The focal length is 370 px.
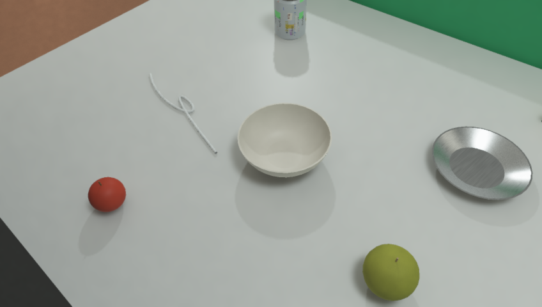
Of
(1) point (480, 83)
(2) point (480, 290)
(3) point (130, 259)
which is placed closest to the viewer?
(2) point (480, 290)

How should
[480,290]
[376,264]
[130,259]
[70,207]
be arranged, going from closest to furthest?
[376,264] → [480,290] → [130,259] → [70,207]

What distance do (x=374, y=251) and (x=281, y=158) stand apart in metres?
0.27

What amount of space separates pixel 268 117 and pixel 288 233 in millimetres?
246

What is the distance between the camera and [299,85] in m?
0.88

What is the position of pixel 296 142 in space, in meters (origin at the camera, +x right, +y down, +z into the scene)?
(0.051, -0.021, 0.760)

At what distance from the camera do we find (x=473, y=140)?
0.74 metres

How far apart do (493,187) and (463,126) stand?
5.33 inches

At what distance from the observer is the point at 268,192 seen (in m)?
0.69

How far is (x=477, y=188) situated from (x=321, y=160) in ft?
0.94

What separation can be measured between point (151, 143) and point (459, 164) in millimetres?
613

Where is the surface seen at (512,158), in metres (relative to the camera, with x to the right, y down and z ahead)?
(0.453, 0.010, 0.704)

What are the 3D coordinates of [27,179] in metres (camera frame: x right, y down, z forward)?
(-0.475, 0.050, 0.730)

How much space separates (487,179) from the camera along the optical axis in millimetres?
688

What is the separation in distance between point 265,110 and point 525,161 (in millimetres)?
493

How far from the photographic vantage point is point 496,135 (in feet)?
2.40

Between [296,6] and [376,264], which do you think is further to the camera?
[296,6]

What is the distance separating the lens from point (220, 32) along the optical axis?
1.03 meters

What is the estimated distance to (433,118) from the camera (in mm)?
797

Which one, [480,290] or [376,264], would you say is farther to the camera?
[480,290]

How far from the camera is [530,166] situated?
678mm

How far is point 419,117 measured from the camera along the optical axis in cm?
80.0
